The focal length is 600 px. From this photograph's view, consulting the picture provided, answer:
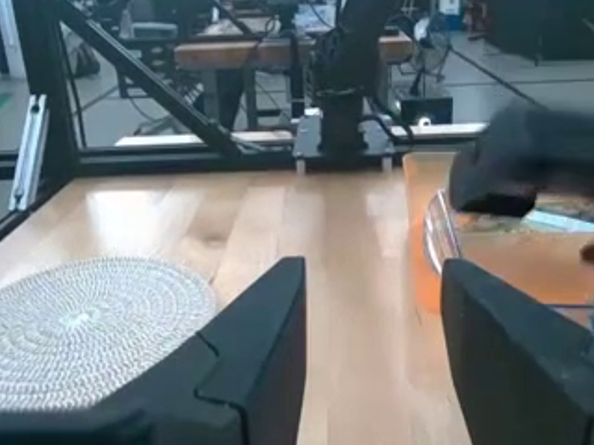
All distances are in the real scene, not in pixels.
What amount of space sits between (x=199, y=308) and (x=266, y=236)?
0.142 meters

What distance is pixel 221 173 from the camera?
2.435 feet

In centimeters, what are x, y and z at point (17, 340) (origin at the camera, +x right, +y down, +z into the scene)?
(-19.0, 8.0, 42.2)

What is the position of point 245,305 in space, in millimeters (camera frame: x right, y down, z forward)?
(-7, 11, 85)

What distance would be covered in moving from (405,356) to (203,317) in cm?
14.4

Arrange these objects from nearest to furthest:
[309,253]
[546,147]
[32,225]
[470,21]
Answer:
[546,147], [309,253], [32,225], [470,21]

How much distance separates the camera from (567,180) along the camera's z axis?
0.640 feet

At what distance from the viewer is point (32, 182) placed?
68.9 cm

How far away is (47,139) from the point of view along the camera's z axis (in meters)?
0.742

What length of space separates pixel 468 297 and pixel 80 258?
0.505m

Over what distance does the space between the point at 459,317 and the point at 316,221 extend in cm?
50.4

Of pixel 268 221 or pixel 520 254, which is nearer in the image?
pixel 520 254

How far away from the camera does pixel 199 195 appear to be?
2.226 feet

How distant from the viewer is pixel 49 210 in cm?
65.8

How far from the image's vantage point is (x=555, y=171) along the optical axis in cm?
19.1

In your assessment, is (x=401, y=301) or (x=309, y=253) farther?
(x=309, y=253)

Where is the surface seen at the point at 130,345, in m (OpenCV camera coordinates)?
(-0.109, 0.081, 0.406)

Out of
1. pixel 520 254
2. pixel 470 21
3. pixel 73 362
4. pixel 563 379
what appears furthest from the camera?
pixel 470 21

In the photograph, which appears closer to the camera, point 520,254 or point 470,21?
point 520,254

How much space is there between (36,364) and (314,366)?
17.8 cm

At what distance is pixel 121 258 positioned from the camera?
1.729 feet

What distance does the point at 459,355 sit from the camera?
95 millimetres
